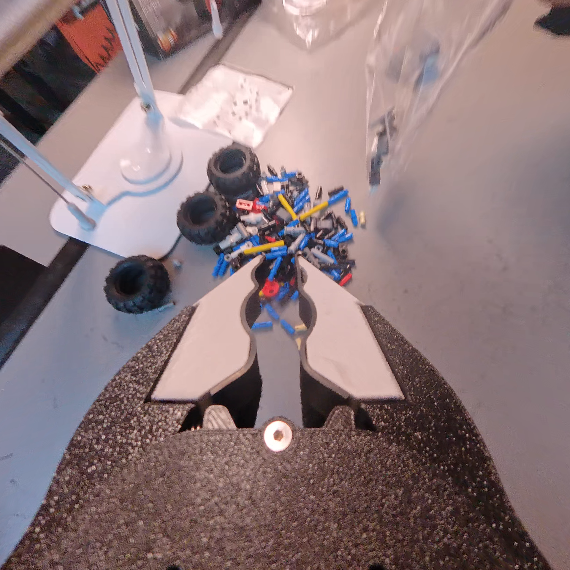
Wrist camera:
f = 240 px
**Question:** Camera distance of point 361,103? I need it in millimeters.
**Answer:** About 282 millimeters from the camera.

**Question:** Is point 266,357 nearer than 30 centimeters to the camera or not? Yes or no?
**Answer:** yes

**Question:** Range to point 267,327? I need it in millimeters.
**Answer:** 214 millimeters from the camera.

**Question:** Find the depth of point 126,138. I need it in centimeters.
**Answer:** 30.3 centimeters.

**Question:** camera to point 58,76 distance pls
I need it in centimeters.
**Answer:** Roughly 151.6 centimeters.

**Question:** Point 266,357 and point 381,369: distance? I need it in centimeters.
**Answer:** My estimate is 14.6 centimeters.

